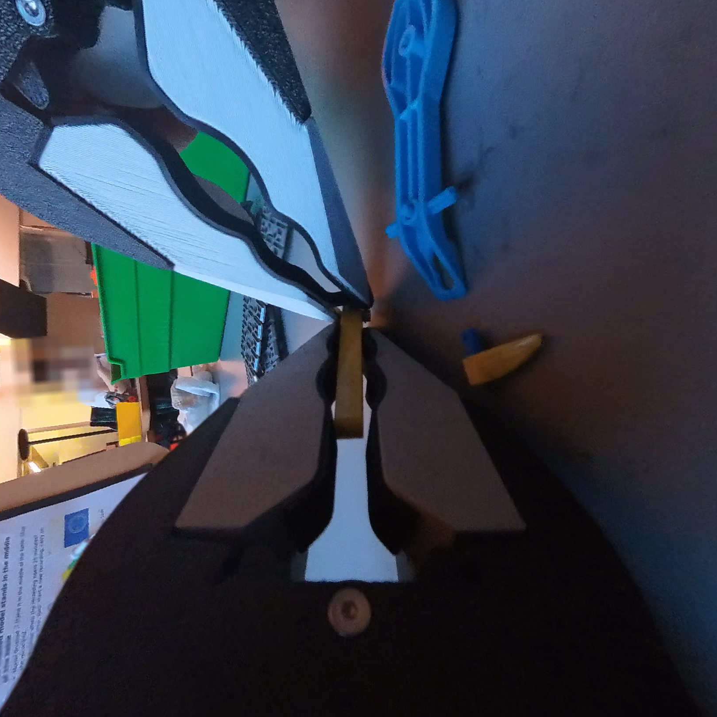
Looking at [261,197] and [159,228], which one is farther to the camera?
[261,197]

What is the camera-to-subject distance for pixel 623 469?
78mm

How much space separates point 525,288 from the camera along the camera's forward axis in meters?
0.094

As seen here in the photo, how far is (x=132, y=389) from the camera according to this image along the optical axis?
6.989ft

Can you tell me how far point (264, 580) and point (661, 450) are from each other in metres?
0.080

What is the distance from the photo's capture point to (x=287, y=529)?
0.222ft

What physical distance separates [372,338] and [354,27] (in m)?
0.132

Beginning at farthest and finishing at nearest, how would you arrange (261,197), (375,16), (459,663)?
(261,197)
(375,16)
(459,663)

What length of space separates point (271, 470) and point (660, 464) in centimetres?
8.0

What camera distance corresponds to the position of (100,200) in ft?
0.337

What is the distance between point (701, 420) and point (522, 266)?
5.0cm

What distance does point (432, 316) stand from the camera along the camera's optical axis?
0.402ft

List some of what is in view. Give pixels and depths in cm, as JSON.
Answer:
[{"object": "thin flat yellow plastic strip", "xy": [348, 381], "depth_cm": 11.1}]

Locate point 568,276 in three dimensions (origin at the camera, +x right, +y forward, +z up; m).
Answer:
(0.050, 0.085, 0.019)

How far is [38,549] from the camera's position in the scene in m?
0.339

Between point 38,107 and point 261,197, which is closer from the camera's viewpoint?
point 38,107

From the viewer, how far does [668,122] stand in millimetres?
69

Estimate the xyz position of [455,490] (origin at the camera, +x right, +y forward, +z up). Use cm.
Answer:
(1.9, 7.1, -2.7)
